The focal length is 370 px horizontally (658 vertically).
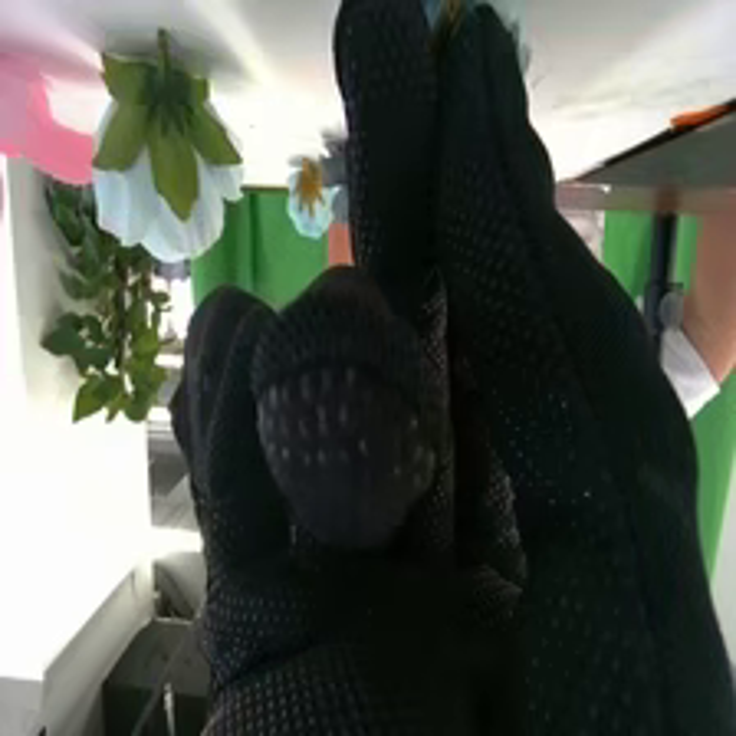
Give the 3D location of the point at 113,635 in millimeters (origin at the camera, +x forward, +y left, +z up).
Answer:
(2524, 1772, -1046)

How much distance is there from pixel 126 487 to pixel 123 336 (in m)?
0.678

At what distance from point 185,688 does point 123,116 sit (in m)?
2.818

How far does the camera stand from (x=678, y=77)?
0.355 ft

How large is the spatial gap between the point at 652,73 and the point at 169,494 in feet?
11.660

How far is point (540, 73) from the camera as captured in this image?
0.115m

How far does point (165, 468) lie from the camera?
125.50 inches

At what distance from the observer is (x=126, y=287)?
2525mm

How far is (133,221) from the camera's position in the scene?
4.49 inches

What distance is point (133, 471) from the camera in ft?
9.134

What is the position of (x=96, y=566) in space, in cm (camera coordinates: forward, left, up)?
(244.7, 182.7, -75.6)

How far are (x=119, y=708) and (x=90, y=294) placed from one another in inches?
60.07

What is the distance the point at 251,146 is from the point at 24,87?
0.328 feet

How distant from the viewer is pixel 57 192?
7.230 ft

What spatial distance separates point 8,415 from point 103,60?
2.654 m

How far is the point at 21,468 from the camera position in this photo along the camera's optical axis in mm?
2037

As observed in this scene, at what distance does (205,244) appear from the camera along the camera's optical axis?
121 mm

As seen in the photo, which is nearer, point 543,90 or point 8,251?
point 543,90

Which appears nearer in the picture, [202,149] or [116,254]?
[202,149]

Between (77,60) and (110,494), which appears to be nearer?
(77,60)

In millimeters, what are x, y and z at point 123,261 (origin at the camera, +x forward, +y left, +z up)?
(2466, 1662, 391)
